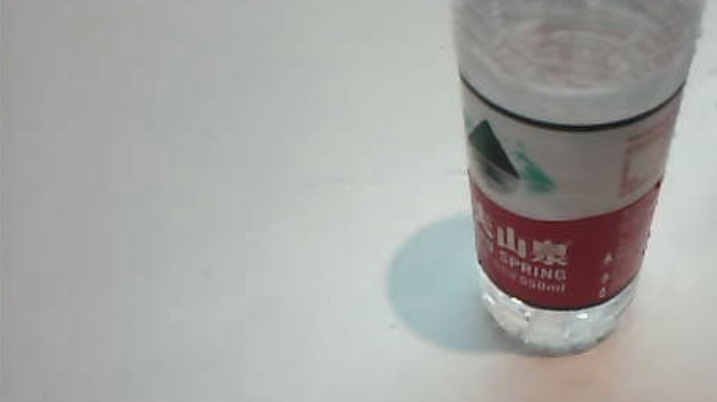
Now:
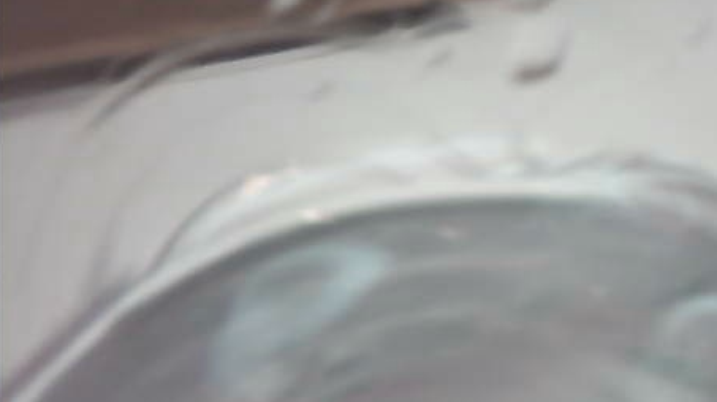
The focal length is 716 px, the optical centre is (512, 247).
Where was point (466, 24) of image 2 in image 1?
out of view
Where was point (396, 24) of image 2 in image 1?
out of view
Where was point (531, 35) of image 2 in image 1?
out of view
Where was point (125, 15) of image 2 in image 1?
out of view
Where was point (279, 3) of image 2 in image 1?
out of view
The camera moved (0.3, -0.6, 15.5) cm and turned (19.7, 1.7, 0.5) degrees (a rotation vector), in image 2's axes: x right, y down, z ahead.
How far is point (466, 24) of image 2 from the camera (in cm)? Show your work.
In image 1: out of view, so can't triangulate
Depth by eye ≈ 52.3 cm
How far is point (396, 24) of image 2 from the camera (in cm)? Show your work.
In image 1: out of view, so can't triangulate
Depth by eye ≈ 52.3 cm
